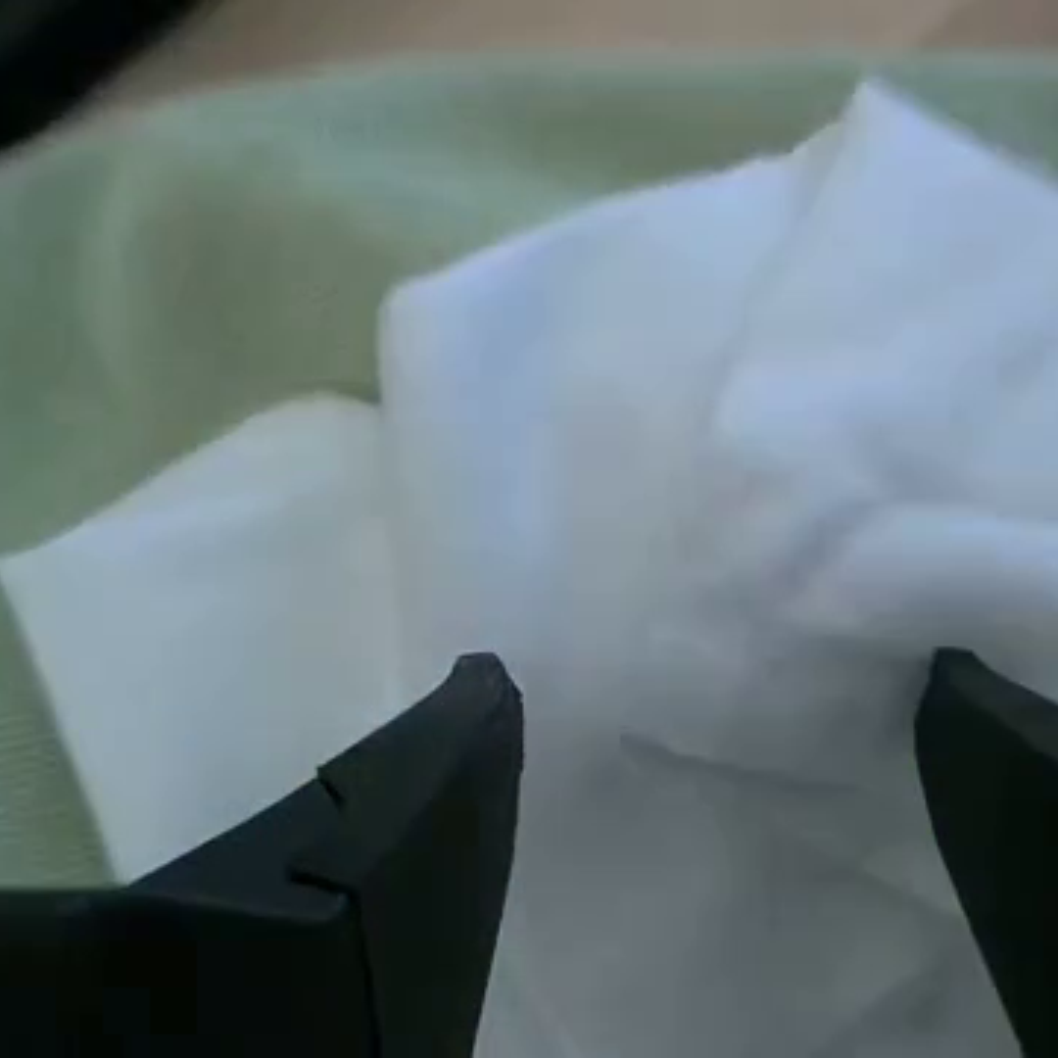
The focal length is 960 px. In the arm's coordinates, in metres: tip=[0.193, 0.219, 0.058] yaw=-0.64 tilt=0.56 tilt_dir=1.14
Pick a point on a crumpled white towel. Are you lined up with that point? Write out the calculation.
Crumpled white towel: at (856, 501)
Spot straight below the gripper: (720, 706)
Gap right in the image ≈ 0.017 m
Gap up in the image ≈ 0.024 m
Image right, in the arm's axes = (cos(yaw), sin(yaw)) = (cos(-0.64), sin(-0.64)) = (0.802, -0.597)
Image up, in the arm's axes = (-sin(yaw), cos(yaw)) = (0.597, 0.802)
Move = gap right · image right + gap up · image up = 0.017 · (0.802, -0.597) + 0.024 · (0.597, 0.802) = (0.028, 0.009) m
Goal = tip + move = (0.193, 0.219) + (0.028, 0.009) = (0.221, 0.228) m
Distance to move = √(0.028² + 0.009²) = 0.029 m
Lined up (within 0.02 m)? 0.029 ≥ 0.02, so no
